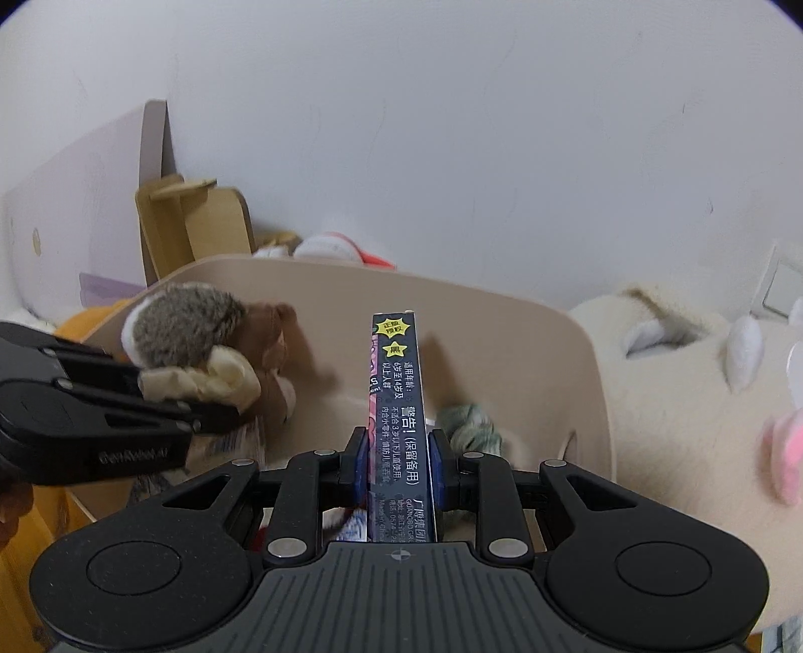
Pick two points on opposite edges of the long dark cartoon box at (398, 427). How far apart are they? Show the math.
True size: about 2.1 cm
Opposite edges: (367, 430), (426, 425)
Size in pixels = sqrt((426 - 367)^2 + (430 - 425)^2) = 59 px
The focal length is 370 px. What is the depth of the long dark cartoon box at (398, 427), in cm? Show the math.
Distance from the camera = focal length * true size / size in pixels = 370 * 2.1 / 59 = 13.2 cm
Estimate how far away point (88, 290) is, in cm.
60.5
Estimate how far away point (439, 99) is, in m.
0.311
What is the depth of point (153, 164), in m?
0.431
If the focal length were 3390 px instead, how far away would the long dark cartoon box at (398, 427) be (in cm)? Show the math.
Distance from the camera = focal length * true size / size in pixels = 3390 * 2.1 / 59 = 120.7 cm
